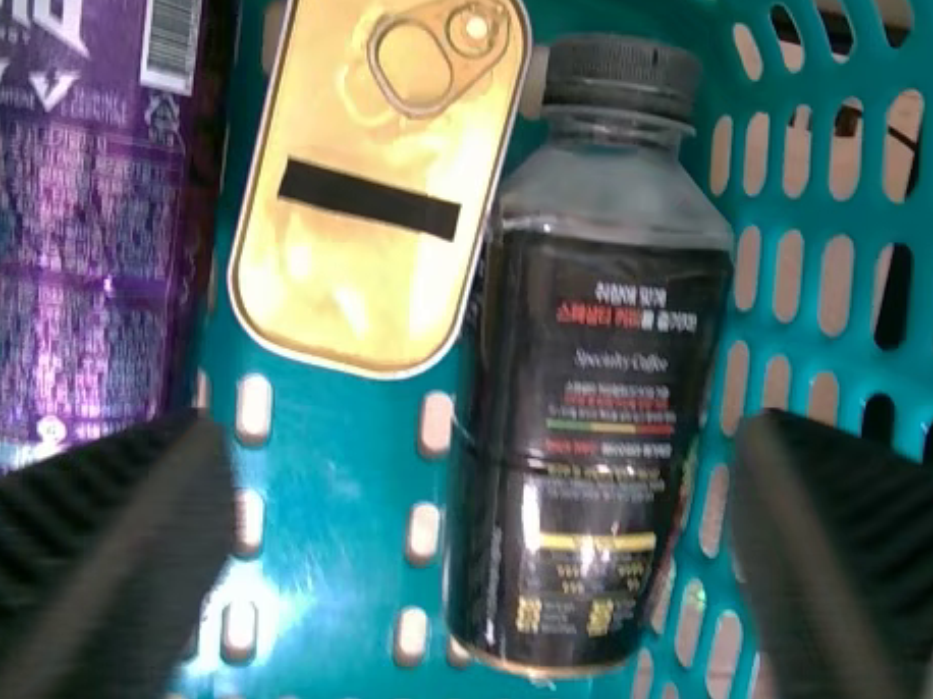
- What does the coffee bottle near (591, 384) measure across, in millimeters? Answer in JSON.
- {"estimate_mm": 61}
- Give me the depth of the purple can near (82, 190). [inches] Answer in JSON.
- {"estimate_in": 6.4}
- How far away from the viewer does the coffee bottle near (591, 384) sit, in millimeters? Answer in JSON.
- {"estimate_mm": 185}
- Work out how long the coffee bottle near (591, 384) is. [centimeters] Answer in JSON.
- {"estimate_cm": 15.7}
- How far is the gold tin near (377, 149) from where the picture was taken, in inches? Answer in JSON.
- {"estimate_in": 7.1}
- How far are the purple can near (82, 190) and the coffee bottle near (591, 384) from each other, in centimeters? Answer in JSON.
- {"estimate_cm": 11.6}
